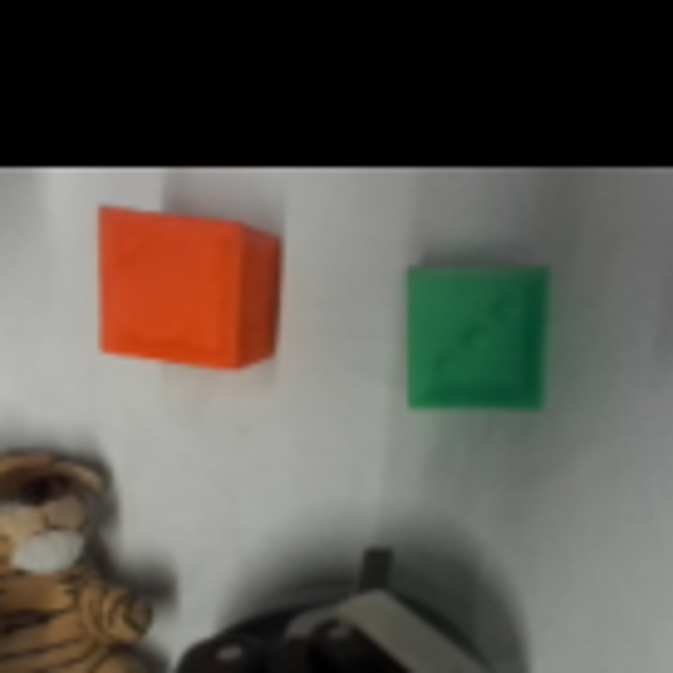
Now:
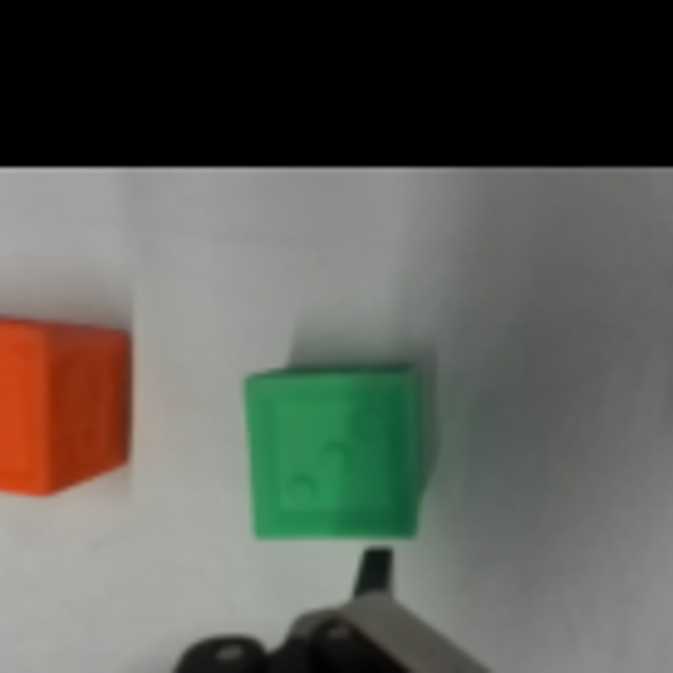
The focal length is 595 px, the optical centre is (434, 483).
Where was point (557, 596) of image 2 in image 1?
[638, 480]
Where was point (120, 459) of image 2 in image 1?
[269, 351]
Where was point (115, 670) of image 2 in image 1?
[255, 538]
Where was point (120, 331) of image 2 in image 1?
[273, 237]
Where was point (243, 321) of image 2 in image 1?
[378, 230]
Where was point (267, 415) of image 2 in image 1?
[424, 301]
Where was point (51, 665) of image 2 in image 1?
[201, 533]
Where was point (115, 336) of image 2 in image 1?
[271, 240]
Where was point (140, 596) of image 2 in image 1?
[278, 474]
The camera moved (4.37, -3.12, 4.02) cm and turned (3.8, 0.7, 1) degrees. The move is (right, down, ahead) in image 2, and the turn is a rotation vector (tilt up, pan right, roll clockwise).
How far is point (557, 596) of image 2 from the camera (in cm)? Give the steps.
Same point in image 1: (638, 480)
Lens distortion: small
With the camera's turn undone = (638, 480) rotated by (-3.8, -0.7, -1) degrees = (631, 516)
Disparity in y = 516 - 596 = -80 px
Pixels from centre = 516 - 483 = 33 px
Depth = (focal length * move down - pixels from centre * move ahead) / disparity = (595 * (-3.12) - 33 * 4.02) / (-80) = (-1856.4 - 132.66) / (-80) = -1989.06 / (-80) = 24.9 cm
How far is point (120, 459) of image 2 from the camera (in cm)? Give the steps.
Same point in image 1: (269, 351)
Lens distortion: small
With the camera's turn undone = (269, 351) rotated by (-3.8, -0.7, -1) degrees = (261, 394)
Disparity in x = 261 - 120 = 141 px
Pixels from centre = 261 - 434 = -173 px
Depth = (focal length * move right - pixels from centre * move ahead) / disparity = (595 * 4.37 - (-173) * 4.02) / 141 = (2600.15 - (-695.46)) / 141 = 3295.61 / 141 = 23.4 cm
